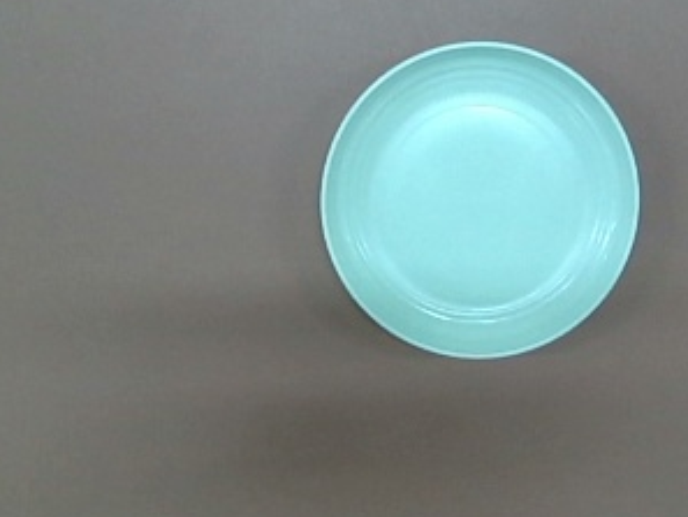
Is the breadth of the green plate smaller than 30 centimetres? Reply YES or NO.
YES
